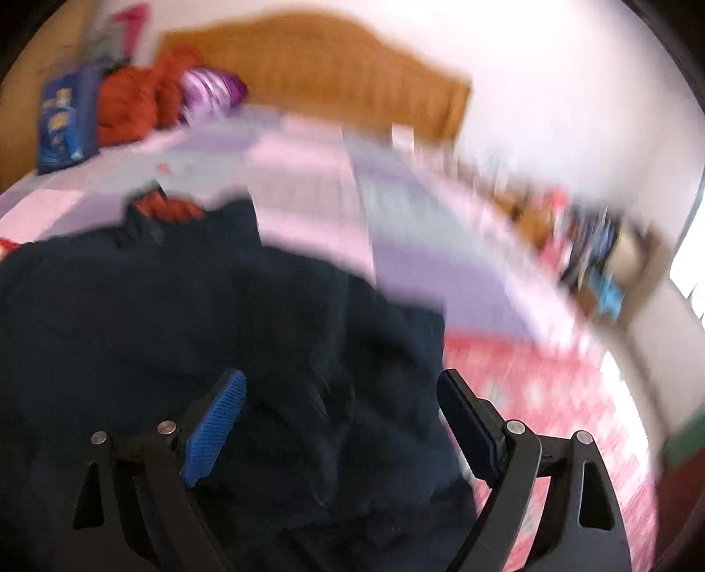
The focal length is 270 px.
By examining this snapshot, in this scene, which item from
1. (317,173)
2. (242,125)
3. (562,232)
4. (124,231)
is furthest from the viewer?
(562,232)

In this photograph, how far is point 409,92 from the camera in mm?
1224

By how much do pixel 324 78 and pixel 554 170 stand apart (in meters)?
1.86

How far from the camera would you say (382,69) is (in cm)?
113.0

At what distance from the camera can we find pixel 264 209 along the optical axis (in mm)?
446

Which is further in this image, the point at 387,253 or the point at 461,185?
the point at 461,185

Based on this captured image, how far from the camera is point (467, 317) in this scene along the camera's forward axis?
1.207ft

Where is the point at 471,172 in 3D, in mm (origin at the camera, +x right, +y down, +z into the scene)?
(757, -752, 1381)

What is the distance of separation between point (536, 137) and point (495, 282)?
1831mm

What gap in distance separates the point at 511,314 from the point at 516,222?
149.5 centimetres

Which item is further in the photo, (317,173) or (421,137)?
(421,137)

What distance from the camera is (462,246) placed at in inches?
22.41

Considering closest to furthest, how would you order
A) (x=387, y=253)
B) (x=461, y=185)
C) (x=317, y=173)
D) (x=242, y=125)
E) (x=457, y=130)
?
(x=387, y=253)
(x=317, y=173)
(x=242, y=125)
(x=461, y=185)
(x=457, y=130)

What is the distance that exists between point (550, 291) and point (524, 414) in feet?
1.67

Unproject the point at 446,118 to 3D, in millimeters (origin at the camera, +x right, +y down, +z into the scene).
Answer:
(623, -1110, 1325)

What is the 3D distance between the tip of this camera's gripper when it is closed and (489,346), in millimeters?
284

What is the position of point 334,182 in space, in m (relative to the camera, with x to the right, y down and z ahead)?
(-0.029, -0.291, 0.644)

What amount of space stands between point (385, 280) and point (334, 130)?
1.29 meters

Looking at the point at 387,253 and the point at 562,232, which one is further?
the point at 562,232

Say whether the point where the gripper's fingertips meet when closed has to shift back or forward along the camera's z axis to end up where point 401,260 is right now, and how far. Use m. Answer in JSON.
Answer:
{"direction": "forward", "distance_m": 0.304}

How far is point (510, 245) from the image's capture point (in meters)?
0.73

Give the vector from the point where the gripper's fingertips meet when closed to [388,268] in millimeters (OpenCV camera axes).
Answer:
(63, -79, 274)

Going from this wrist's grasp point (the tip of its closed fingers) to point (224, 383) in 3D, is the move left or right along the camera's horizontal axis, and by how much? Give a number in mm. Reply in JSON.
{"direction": "left", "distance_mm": 46}

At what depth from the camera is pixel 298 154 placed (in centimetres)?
77.5

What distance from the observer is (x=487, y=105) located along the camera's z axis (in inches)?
49.76

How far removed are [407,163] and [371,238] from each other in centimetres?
87.5

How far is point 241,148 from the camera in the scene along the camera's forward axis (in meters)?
0.71
